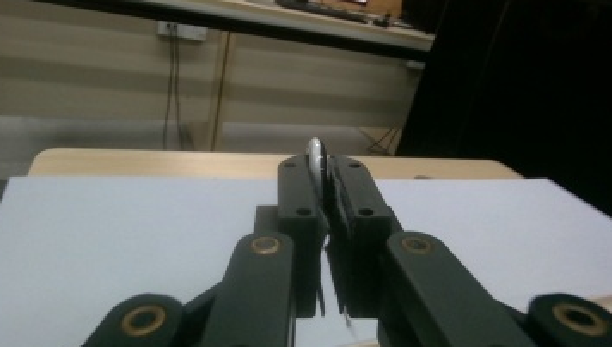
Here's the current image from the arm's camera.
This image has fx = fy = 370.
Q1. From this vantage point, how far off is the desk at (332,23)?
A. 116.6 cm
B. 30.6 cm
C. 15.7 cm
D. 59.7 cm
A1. A.

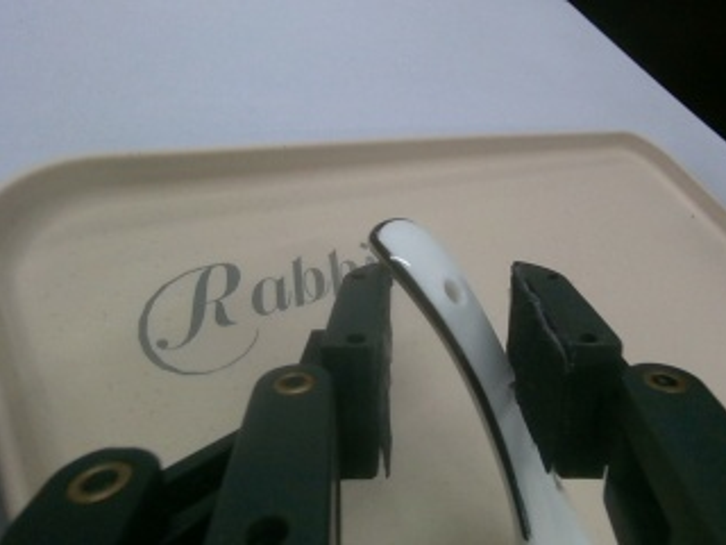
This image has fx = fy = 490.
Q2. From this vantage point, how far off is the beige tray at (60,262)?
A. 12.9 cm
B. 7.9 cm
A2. A.

